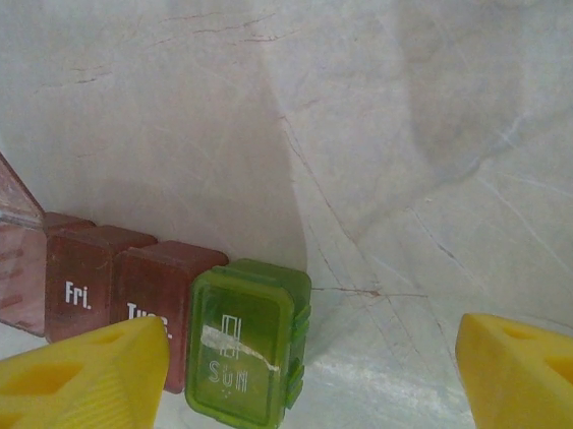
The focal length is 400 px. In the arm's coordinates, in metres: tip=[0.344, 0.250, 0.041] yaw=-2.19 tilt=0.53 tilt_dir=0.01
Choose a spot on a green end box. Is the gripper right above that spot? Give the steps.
Green end box: at (250, 306)
Going straight down, the gripper lands at: (340, 301)
Error right in the image ≈ -0.017 m
Error up in the image ≈ 0.005 m
Image right, in the arm's axes = (cos(yaw), sin(yaw)) = (cos(-2.19), sin(-2.19)) = (-0.580, -0.814)
Image up, in the arm's axes = (-sin(yaw), cos(yaw)) = (0.814, -0.580)
Move = error right × image right + error up × image up = -0.017 × (-0.580, -0.814) + 0.005 × (0.814, -0.580) = (0.014, 0.011) m
Target = tip + move = (0.344, 0.250) + (0.014, 0.011) = (0.358, 0.261) m
Length of the move = √(0.014² + 0.011²) = 0.018 m
Lined up (within 0.02 m)? 0.018 < 0.02, so yes
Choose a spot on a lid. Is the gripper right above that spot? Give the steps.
Lid: at (6, 192)
Going straight down, the gripper lands at: (340, 301)
Error right in the image ≈ -0.099 m
Error up in the image ≈ 0.034 m
Image right, in the arm's axes = (cos(yaw), sin(yaw)) = (cos(-2.19), sin(-2.19)) = (-0.580, -0.814)
Image up, in the arm's axes = (-sin(yaw), cos(yaw)) = (0.814, -0.580)
Move = error right × image right + error up × image up = -0.099 × (-0.580, -0.814) + 0.034 × (0.814, -0.580) = (0.085, 0.061) m
Target = tip + move = (0.344, 0.250) + (0.085, 0.061) = (0.429, 0.311) m
Length of the move = √(0.085² + 0.061²) = 0.105 m
Lined up (within 0.02 m)? 0.105 ≥ 0.02, so no
